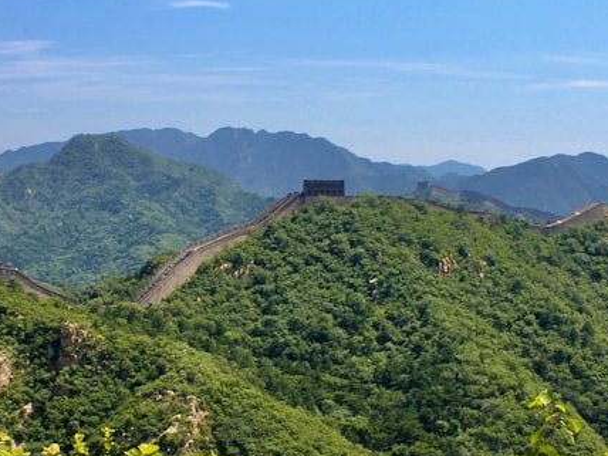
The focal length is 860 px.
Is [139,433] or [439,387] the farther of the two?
[439,387]

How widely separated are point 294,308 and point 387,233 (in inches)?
469

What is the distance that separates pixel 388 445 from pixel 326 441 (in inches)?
247

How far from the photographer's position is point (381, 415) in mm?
43986

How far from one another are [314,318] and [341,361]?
4272 mm

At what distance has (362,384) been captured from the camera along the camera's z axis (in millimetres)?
48005

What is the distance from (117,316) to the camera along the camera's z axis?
47.8m

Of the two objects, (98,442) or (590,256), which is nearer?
(98,442)

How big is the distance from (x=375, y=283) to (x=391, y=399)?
1350 centimetres

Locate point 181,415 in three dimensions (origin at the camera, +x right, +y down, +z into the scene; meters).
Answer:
(-4.71, 7.19, 32.28)

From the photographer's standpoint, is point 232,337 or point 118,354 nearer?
point 118,354

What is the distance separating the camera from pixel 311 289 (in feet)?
187

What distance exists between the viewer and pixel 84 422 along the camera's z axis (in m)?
32.9

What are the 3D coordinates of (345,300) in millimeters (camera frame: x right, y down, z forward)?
(2686, 4808, 56376)

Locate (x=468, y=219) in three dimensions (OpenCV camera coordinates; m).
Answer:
(12.94, -0.57, 69.53)

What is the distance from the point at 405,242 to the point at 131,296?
66.1 ft

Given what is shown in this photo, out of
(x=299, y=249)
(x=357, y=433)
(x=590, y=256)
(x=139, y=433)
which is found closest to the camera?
(x=139, y=433)

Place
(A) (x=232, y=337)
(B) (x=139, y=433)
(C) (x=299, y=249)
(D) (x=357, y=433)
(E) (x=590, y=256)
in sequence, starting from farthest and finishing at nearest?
(E) (x=590, y=256)
(C) (x=299, y=249)
(A) (x=232, y=337)
(D) (x=357, y=433)
(B) (x=139, y=433)

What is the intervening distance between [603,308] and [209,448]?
43675 millimetres

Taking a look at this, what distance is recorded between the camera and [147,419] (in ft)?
106

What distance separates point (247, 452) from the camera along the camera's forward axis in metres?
31.9

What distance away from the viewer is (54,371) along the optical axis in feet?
119

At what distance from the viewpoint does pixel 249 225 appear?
66.7 metres
